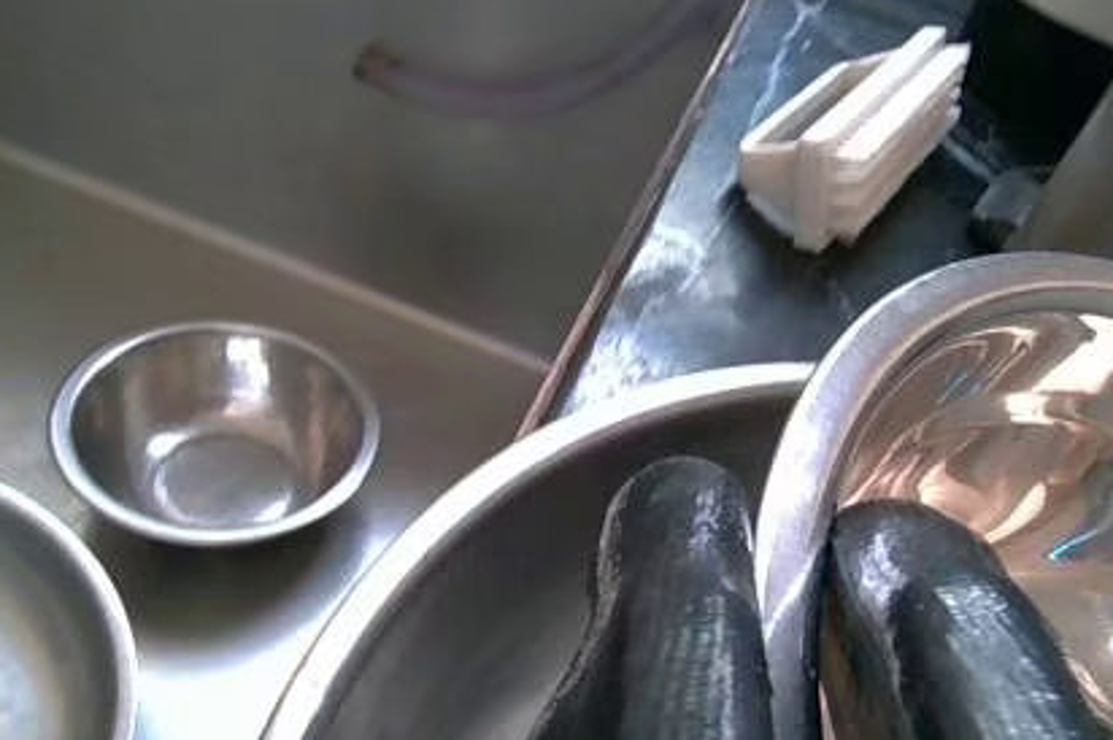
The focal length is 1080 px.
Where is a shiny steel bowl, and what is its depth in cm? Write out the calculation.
Pixel: (203, 433)
Endpoints: (52, 433), (376, 433)
Apparent size = 376 − 52 = 324 px
Actual size ≈ 12.1 cm
Depth = focal length × actual size ÷ apparent size = 1080 × 12.1 ÷ 324 = 40.3 cm
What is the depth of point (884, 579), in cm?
7.9
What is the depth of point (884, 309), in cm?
12.1
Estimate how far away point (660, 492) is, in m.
0.087
